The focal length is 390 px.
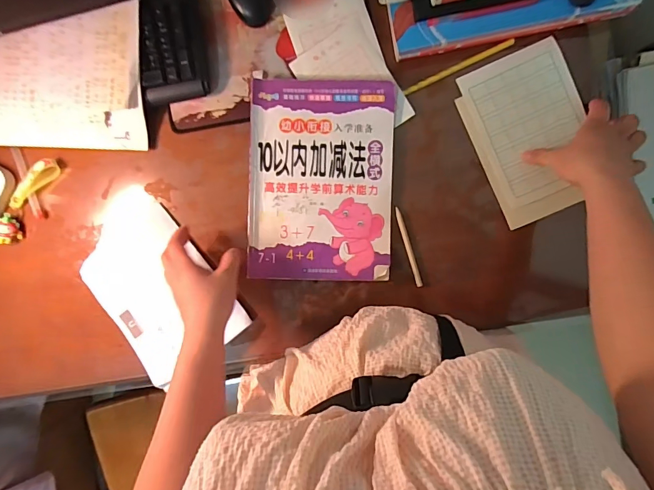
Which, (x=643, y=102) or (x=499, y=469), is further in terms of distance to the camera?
(x=643, y=102)

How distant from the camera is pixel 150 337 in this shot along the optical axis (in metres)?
0.540

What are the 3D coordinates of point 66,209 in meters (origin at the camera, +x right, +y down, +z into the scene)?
(-0.370, -0.051, 0.558)

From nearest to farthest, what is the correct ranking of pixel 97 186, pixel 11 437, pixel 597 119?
pixel 597 119 < pixel 97 186 < pixel 11 437

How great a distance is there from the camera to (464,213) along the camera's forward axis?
51.9 cm

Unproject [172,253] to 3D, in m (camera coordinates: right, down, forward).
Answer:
(-0.174, 0.010, 0.444)

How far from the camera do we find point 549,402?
234 millimetres

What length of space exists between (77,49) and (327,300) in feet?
1.495

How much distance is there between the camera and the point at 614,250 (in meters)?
0.357

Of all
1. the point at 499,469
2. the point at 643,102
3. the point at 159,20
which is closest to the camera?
the point at 499,469

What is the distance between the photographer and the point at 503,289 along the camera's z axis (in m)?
0.539

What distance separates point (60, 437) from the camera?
1192mm

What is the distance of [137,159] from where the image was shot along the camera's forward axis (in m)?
0.542

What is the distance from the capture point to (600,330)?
34.6 cm

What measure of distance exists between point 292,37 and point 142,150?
25.2cm

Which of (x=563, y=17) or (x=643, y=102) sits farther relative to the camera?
(x=643, y=102)

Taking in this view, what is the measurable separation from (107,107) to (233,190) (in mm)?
189

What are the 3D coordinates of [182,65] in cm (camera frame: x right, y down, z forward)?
(-18.3, -22.6, 49.6)

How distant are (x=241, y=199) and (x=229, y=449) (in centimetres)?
35.1

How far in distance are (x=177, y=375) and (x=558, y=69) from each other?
575 millimetres

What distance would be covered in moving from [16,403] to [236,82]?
1138 millimetres

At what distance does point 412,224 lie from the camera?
0.524m

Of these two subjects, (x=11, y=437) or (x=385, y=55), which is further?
(x=11, y=437)
